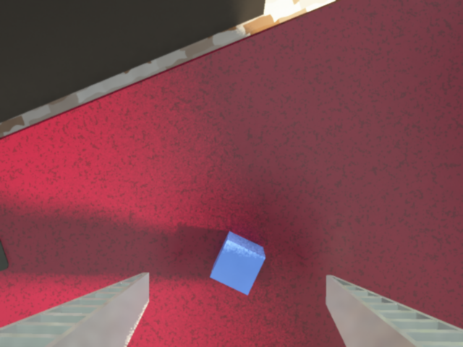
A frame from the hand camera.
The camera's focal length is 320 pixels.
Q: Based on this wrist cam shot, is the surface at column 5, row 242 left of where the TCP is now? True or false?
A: True.
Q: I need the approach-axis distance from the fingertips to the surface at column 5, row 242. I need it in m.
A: 0.027m.
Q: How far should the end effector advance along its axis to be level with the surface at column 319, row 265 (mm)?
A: Approximately 23mm.
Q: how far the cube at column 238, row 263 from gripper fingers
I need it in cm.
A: About 1.2cm straight-line.
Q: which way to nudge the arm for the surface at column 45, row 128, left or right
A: Hmm, left.
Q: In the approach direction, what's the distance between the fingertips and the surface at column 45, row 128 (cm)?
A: Approximately 2.7cm.
